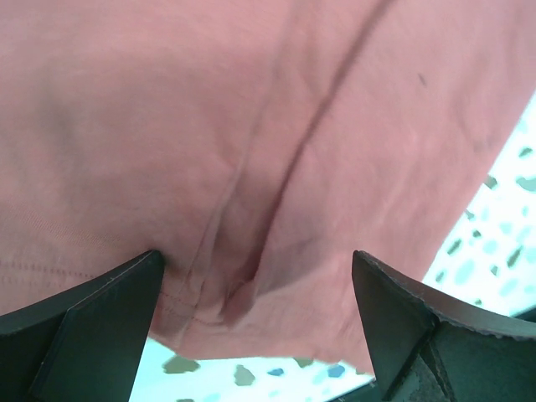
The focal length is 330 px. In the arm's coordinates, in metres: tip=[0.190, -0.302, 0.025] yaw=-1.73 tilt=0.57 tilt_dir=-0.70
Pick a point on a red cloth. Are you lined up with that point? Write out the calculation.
Red cloth: pixel (255, 140)
Going straight down, the gripper lands at: (248, 245)
Offset right in the image ≈ 0.004 m
Offset up in the image ≈ 0.050 m
Image right, in the arm's axes = (cos(yaw), sin(yaw)) = (cos(-1.73), sin(-1.73)) = (-0.159, -0.987)
Image up, in the arm's axes = (-sin(yaw), cos(yaw)) = (0.987, -0.159)
Move = offset right · image right + offset up · image up = 0.004 · (-0.159, -0.987) + 0.050 · (0.987, -0.159) = (0.049, -0.012) m
Target = tip + move = (0.190, -0.302) + (0.049, -0.012) = (0.239, -0.314) m
Distance to move = √(0.049² + (-0.012)²) = 0.050 m
Lined up (within 0.02 m)? 0.050 ≥ 0.02, so no
